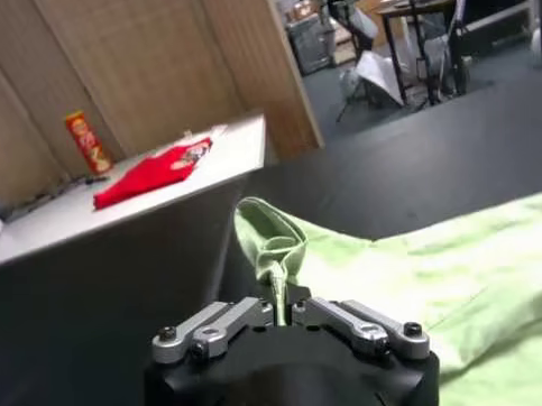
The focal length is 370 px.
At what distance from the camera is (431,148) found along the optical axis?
0.48 m

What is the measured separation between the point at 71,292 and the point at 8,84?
1419mm

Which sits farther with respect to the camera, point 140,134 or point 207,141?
point 140,134

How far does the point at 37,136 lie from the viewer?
161.5 cm

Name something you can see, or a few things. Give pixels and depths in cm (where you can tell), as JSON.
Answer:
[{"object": "fabric", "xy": [269, 246]}, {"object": "T-shirt", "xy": [465, 266], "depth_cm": 28.7}]

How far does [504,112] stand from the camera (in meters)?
0.49

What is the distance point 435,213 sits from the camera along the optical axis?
1.180 feet

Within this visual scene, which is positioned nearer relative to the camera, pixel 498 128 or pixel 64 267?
pixel 498 128

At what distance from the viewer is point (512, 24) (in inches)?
130.61

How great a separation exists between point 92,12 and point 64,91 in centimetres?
32.5

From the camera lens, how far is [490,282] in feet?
0.89

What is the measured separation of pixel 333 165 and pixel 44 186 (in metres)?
1.58

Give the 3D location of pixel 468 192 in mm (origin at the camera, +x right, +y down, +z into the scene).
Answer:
(197, -11, 370)

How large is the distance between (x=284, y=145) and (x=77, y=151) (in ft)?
3.21

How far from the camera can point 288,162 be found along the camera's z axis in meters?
0.63

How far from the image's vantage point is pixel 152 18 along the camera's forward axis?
1.25 metres

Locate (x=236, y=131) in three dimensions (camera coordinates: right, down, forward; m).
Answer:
(-0.095, -0.194, 1.006)

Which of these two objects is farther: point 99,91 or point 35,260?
point 99,91
